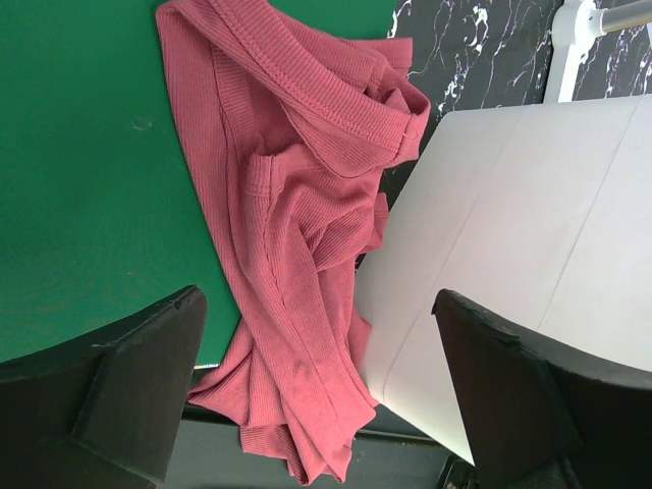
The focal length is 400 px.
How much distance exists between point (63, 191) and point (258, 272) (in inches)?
3.78

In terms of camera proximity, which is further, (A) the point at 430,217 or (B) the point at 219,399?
(A) the point at 430,217

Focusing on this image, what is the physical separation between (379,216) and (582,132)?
0.150m

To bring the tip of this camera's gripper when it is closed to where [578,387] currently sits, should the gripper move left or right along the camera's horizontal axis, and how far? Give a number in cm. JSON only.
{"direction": "right", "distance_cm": 4.6}

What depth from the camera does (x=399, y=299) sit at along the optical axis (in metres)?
0.296

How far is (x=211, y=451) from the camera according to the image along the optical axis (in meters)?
0.283

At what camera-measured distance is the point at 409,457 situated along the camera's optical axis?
1.469 feet

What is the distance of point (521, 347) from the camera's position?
92 mm

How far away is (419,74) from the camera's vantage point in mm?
345

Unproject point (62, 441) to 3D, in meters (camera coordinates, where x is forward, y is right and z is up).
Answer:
(0.068, -0.046, -0.033)

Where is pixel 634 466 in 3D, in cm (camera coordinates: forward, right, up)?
(6.1, 4.7, -3.3)

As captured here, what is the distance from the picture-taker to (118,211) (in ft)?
0.597

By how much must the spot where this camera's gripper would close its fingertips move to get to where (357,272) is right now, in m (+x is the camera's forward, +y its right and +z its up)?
(0.189, 0.027, -0.001)

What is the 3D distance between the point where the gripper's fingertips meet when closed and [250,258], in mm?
76

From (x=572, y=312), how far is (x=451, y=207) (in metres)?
0.120

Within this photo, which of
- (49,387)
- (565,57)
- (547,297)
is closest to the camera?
(49,387)

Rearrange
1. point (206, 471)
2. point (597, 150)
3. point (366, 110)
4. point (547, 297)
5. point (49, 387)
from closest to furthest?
point (49, 387)
point (366, 110)
point (547, 297)
point (597, 150)
point (206, 471)

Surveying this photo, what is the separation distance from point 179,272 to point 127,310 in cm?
3.1

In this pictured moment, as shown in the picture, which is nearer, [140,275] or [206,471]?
[140,275]

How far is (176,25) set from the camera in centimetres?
17.0

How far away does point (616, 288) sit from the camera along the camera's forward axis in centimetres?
21.0

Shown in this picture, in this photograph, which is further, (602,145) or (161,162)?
(602,145)

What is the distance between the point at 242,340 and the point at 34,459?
7.43 inches

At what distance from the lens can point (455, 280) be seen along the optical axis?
0.900ft

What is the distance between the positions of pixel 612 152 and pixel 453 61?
0.177m

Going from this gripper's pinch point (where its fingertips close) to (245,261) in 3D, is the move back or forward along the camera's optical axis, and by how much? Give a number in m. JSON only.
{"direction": "forward", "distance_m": 0.067}

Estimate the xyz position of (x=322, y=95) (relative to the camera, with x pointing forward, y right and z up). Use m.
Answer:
(0.176, -0.002, 0.068)
